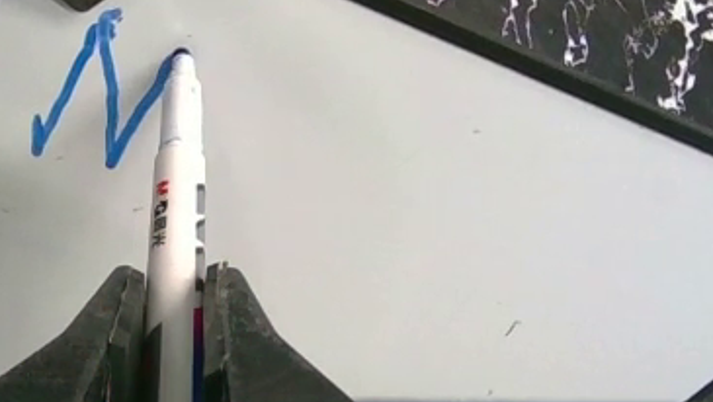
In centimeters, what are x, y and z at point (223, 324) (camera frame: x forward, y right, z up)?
(10.9, -1.8, -1.6)

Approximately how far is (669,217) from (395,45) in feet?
0.372

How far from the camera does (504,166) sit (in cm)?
23.3

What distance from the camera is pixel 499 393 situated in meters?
0.310

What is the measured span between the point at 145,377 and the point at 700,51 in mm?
599

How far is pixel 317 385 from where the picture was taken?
0.302ft

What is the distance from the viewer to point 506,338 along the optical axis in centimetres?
28.7

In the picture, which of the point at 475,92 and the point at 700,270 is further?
the point at 700,270

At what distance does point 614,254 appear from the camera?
270 mm

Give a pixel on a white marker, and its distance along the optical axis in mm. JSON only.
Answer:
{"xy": [178, 198], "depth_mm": 150}

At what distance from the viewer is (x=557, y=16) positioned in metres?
0.551

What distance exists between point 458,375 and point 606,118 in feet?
0.356

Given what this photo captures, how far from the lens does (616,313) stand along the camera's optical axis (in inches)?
11.49

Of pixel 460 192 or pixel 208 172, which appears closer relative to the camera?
pixel 208 172

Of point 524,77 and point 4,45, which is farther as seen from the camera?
point 524,77

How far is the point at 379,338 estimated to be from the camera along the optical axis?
0.271 m

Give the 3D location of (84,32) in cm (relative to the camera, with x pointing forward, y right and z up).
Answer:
(17.2, -5.7, 3.6)

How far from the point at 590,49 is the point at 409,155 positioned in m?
0.378
